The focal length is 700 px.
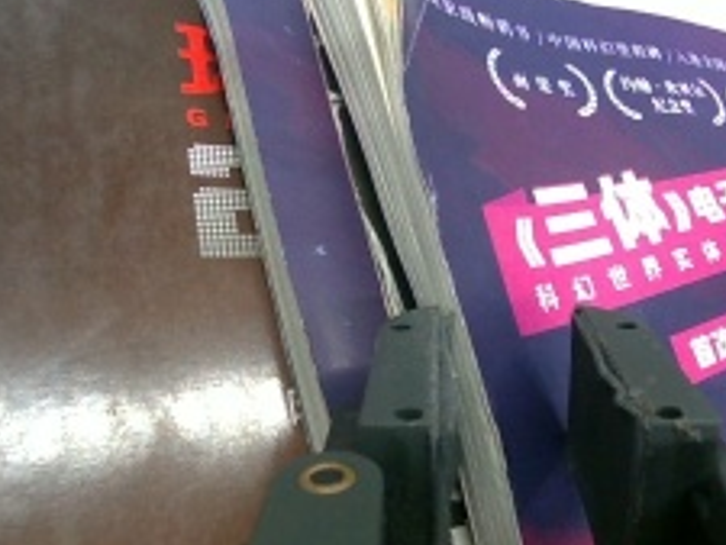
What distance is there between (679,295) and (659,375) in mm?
63

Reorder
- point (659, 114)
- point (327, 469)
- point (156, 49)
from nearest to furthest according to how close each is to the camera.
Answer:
point (327, 469), point (156, 49), point (659, 114)

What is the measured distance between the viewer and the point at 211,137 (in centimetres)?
12.9

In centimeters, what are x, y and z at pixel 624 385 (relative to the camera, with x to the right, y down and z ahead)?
(2.9, 1.2, 7.4)

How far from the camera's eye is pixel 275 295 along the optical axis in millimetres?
117

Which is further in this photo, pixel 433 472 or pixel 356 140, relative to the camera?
pixel 356 140

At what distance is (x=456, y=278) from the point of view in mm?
102

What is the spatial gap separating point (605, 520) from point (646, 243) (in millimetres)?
74

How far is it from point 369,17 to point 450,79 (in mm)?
24

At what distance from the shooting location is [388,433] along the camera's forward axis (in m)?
0.069

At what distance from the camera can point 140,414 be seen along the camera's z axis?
0.103 m

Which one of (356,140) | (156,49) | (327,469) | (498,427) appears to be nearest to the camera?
(327,469)

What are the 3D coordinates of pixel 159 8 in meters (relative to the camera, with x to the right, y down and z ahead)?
(-0.037, -0.049, 0.138)

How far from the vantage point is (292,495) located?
64 mm

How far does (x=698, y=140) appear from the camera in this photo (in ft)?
0.545

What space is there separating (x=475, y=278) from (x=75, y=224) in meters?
0.061

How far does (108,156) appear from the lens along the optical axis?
0.120m

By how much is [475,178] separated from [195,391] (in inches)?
2.19

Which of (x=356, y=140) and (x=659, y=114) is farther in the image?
(x=659, y=114)

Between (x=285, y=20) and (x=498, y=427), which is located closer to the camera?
(x=498, y=427)

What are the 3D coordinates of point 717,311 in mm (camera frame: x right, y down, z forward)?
(73, 8, 135)

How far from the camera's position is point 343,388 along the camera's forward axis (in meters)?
0.101

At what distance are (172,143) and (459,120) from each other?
1.93 inches
